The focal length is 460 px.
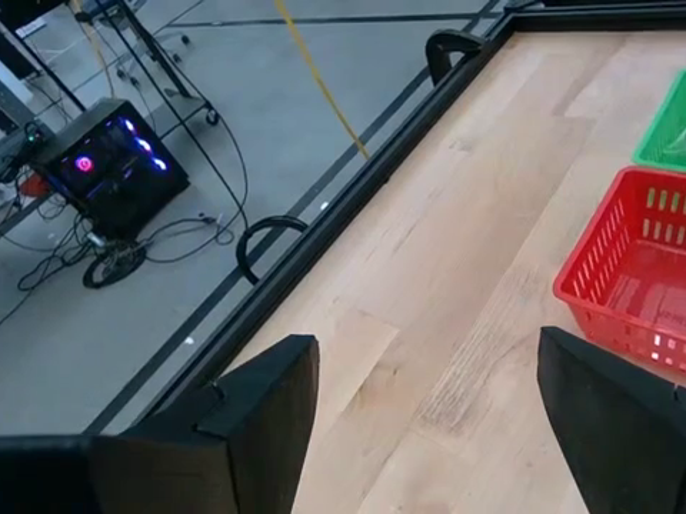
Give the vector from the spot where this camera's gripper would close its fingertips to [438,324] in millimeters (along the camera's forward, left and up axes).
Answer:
(218, -48, -28)

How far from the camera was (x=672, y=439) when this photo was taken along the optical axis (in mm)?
59

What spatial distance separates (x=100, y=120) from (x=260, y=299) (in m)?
2.086

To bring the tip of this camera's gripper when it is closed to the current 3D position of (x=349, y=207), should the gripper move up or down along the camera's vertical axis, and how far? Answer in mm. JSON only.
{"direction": "up", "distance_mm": 66}

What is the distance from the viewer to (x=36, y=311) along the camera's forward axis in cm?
225.5

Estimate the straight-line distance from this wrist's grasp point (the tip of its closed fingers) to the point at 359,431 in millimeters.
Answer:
210

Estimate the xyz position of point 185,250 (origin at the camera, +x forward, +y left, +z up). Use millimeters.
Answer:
(2100, 688, 28)

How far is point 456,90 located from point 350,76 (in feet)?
7.253

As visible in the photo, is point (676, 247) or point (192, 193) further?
point (192, 193)

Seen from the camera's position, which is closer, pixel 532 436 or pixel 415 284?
pixel 532 436

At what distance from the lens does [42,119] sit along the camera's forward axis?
2.416 m

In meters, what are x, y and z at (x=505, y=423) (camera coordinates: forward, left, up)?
(0.263, -0.096, -0.098)

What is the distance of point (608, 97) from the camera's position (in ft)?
1.350

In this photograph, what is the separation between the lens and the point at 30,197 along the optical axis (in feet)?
8.221

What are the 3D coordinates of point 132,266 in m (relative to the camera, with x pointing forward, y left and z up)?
(2.161, 0.940, -0.042)

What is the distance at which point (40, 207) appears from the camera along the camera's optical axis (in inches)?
108.37

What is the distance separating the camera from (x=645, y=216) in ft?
0.937

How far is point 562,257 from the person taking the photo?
32.1cm

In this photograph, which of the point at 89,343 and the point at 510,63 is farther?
the point at 89,343

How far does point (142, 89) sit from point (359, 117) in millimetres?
1894

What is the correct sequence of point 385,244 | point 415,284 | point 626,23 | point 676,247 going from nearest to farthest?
point 676,247 → point 415,284 → point 385,244 → point 626,23

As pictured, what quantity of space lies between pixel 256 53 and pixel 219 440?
3.616 metres

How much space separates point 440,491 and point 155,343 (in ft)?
5.600

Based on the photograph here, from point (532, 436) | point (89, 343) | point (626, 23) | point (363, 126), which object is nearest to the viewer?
point (532, 436)

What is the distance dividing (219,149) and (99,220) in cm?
70.4

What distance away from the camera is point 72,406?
1.739 m

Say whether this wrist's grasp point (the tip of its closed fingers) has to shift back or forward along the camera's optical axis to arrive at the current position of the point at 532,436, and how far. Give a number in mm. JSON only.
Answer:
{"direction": "forward", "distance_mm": 145}
